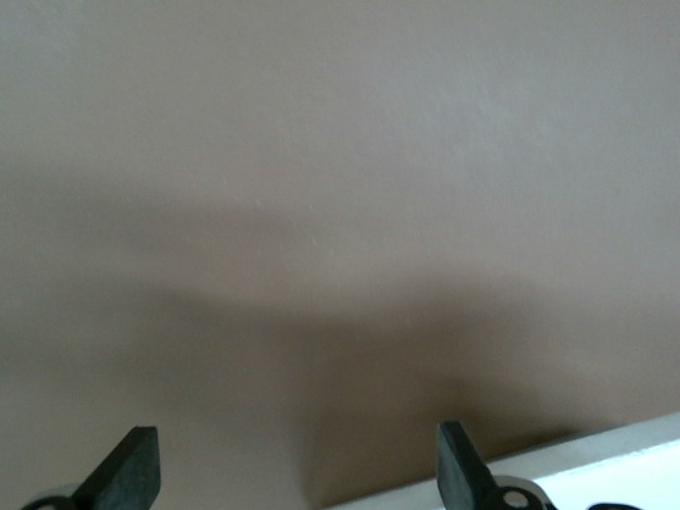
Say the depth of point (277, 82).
12.6 inches
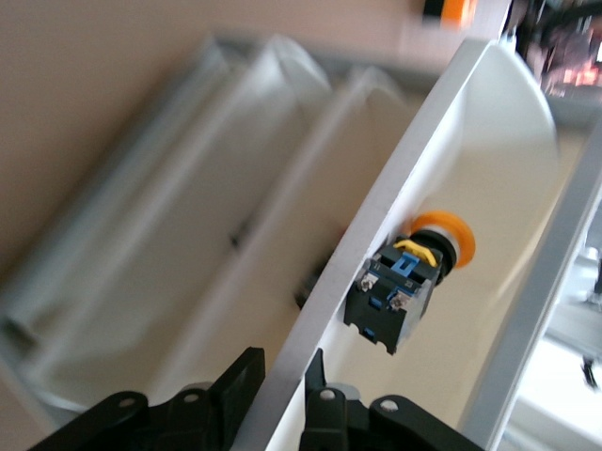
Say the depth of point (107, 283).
8.7 inches
